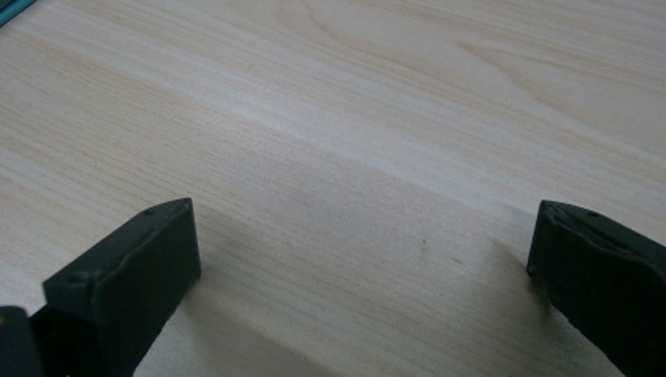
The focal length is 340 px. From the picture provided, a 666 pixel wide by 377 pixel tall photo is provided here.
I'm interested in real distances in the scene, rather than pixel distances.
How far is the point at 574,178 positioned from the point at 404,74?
6.9 cm

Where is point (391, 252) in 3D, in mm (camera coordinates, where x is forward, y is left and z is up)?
(100, -17, -19)

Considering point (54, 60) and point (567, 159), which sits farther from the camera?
point (54, 60)

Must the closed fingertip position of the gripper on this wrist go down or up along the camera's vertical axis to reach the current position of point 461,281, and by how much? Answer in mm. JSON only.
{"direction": "down", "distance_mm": 20}

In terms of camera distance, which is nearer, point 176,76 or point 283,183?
point 283,183

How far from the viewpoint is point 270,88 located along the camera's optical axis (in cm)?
12.9

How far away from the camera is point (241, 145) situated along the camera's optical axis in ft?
0.386

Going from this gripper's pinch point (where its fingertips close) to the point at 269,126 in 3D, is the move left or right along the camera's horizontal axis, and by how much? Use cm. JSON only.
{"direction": "left", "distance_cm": 3.1}

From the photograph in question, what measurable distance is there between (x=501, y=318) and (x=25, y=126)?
0.555ft

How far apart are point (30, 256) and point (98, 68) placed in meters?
0.077

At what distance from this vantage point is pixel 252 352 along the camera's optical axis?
0.088 m

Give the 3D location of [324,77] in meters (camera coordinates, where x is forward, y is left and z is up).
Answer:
(0.132, 0.003, 0.043)

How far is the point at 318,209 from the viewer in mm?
106

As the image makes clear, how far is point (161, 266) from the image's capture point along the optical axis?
0.223 ft

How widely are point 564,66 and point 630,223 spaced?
6.6cm

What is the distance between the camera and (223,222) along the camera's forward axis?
0.105m

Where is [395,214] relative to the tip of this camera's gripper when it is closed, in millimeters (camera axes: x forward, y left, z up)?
(-7, -10, -2)

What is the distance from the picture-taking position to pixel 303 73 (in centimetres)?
13.3

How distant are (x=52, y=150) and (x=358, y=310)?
117 millimetres

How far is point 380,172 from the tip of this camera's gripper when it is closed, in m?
0.014

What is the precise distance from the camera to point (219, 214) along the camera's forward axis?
0.347 feet

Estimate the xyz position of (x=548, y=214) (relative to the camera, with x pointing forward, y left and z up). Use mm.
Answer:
(77, -49, -6)

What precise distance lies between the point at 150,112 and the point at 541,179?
13.8cm

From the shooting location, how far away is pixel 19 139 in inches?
4.71

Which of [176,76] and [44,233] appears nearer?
[44,233]
